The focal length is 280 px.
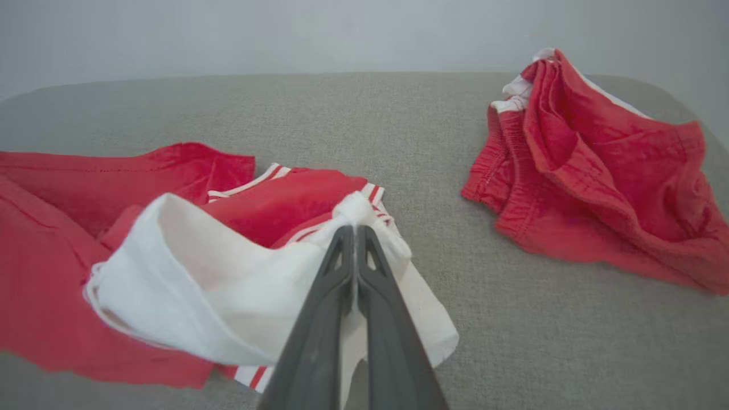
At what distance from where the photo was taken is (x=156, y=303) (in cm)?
8.6

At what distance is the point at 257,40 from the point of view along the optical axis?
47.2 cm

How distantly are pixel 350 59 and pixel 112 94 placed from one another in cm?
34.9

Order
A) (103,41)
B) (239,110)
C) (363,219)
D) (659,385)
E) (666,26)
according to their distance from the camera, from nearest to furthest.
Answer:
(363,219), (659,385), (239,110), (666,26), (103,41)

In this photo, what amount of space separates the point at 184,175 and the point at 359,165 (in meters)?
0.141

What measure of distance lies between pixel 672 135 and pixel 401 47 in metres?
0.386

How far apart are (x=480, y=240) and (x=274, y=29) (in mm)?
470

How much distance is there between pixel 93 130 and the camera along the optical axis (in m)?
0.302

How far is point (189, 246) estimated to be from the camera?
0.088 metres

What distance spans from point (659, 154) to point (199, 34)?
0.622 m

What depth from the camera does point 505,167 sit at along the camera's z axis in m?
0.190

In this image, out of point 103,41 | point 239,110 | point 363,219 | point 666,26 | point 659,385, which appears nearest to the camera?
point 363,219

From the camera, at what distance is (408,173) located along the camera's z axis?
0.744ft

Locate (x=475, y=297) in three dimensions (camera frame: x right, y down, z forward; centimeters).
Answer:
(6.9, 5.7, 17.0)

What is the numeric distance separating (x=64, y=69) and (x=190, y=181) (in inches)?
27.10

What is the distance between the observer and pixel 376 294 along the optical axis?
0.234ft

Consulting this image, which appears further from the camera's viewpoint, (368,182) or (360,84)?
(360,84)

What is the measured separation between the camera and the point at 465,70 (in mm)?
461

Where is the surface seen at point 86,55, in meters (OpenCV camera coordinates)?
(-0.568, -0.305, 0.539)

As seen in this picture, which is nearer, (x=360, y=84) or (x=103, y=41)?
(x=360, y=84)

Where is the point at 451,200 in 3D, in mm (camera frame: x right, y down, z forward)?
(66, -3, 209)

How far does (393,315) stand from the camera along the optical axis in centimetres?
6.5

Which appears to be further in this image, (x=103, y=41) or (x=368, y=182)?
(x=103, y=41)
